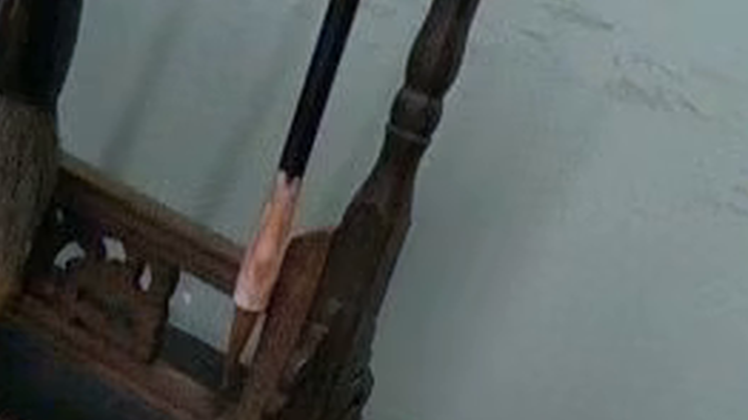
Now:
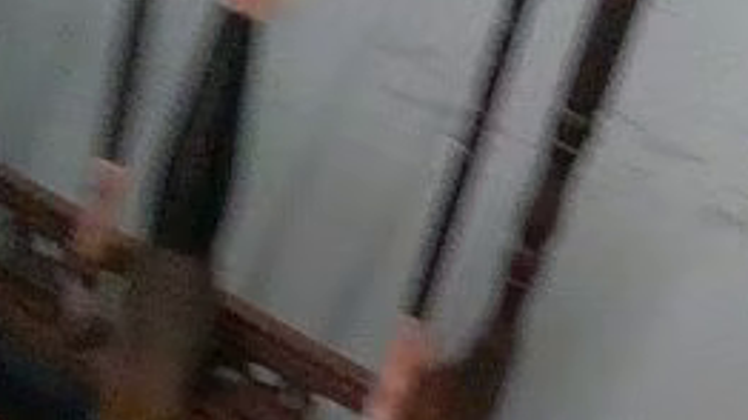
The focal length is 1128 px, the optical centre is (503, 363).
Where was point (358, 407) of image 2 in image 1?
[225, 284]
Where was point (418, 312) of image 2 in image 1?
[294, 168]
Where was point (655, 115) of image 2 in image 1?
out of view
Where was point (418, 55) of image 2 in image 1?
out of view
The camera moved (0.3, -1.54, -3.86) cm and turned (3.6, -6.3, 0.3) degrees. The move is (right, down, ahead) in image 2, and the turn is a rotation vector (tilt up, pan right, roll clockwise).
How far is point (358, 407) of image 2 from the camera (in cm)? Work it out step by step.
Same point in image 1: (225, 284)
Lens distortion: small
Without the rotation = (225, 284) rotated by (-3.6, 6.3, -0.3) degrees = (354, 357)
Disparity in y = 357 − 407 = -50 px
Pixels from centre = 357 − 363 = -6 px
Depth = (focal length × move down − pixels from centre × move ahead) ÷ disparity = (1128 × (-1.54) − (-6) × (-3.86)) ÷ (-50) = (-1737.12 − 23.16) ÷ (-50) = -1760.28 ÷ (-50) = 35.2 cm
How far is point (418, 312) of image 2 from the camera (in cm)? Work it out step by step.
Same point in image 1: (294, 168)
Lens distortion: small
Without the rotation = (294, 168) rotated by (-3.6, 6.3, -0.3) degrees = (421, 243)
Disparity in y = 243 − 312 = -69 px
Pixels from centre = 243 − 363 = -120 px
Depth = (focal length × move down − pixels from centre × move ahead) ÷ disparity = (1128 × (-1.54) − (-120) × (-3.86)) ÷ (-69) = (-1737.12 − 463.2) ÷ (-69) = -2200.32 ÷ (-69) = 31.9 cm
